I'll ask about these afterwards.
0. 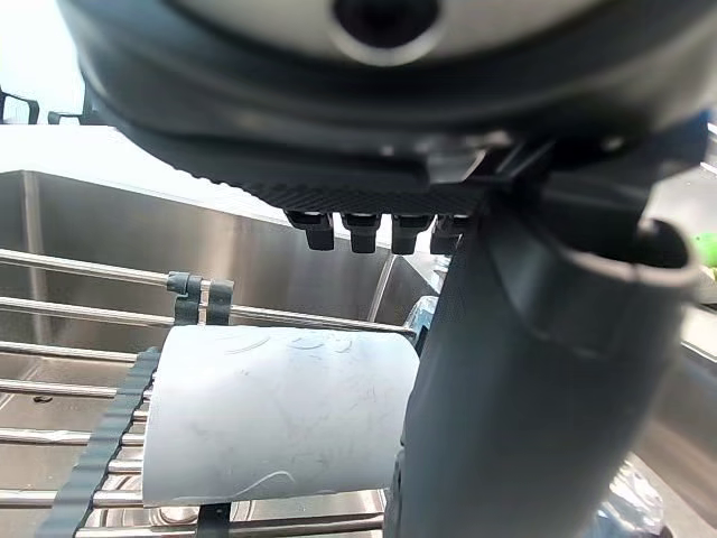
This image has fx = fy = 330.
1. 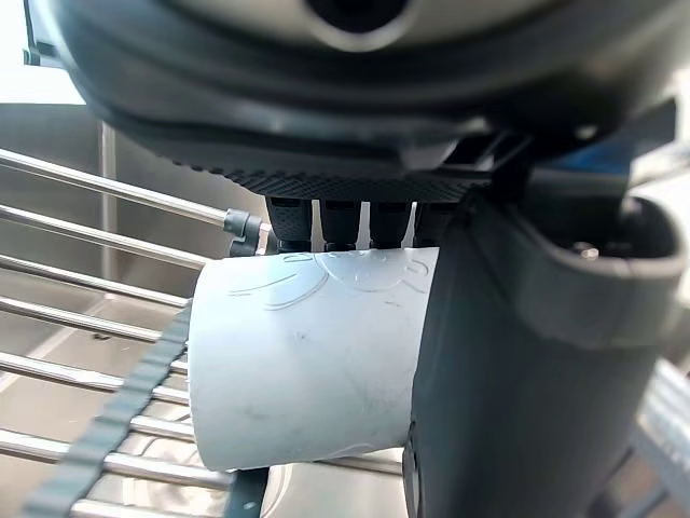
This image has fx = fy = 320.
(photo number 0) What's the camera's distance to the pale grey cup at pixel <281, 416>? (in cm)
14.2 centimeters
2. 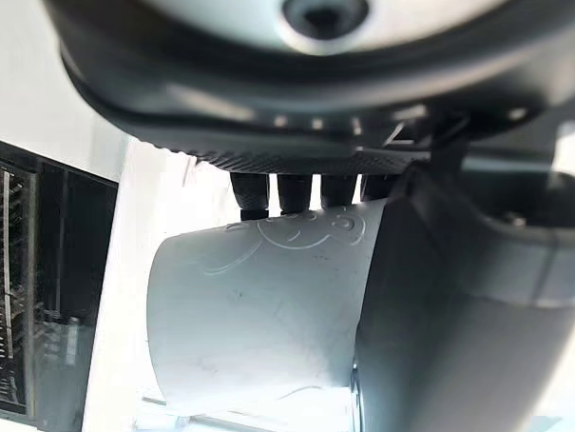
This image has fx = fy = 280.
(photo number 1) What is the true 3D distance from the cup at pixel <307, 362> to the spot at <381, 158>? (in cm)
5.6 centimeters
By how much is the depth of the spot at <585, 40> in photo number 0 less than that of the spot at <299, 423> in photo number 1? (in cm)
4.9 centimeters
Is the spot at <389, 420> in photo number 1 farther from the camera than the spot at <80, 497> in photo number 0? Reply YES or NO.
NO
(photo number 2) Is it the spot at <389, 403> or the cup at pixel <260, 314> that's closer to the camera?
The spot at <389, 403>
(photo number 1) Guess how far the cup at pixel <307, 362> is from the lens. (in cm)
8.6 centimeters
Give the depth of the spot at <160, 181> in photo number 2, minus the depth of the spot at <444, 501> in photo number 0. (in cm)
27.1 centimeters
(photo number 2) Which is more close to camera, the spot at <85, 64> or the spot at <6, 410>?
The spot at <85, 64>
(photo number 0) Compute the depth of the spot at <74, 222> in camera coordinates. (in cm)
33.7 centimeters
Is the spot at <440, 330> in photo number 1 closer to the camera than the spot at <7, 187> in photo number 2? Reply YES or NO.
YES
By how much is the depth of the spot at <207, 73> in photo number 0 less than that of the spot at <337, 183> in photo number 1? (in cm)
2.9 centimeters
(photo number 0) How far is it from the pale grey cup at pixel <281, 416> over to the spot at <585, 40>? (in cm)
14.7 centimeters
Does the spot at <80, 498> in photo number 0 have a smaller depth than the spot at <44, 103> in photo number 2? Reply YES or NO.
YES
